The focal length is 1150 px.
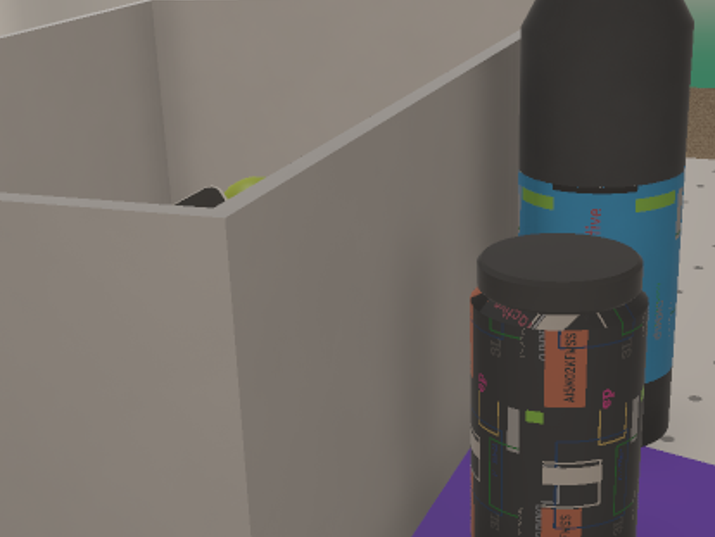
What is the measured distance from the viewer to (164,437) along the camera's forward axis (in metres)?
0.412

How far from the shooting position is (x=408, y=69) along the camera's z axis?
0.961m

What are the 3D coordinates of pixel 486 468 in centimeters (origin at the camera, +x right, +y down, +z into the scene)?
(5.9, 9.3, 54.0)

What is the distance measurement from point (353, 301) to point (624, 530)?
6.83 inches

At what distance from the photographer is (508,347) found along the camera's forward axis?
20.01 inches

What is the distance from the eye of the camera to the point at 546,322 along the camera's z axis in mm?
499

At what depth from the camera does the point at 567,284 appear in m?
0.493

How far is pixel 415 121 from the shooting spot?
0.535m

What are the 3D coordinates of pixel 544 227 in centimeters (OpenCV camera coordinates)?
(10.1, -2.2, 63.9)

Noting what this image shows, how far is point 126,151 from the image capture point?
1012 millimetres

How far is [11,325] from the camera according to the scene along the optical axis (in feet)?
1.389
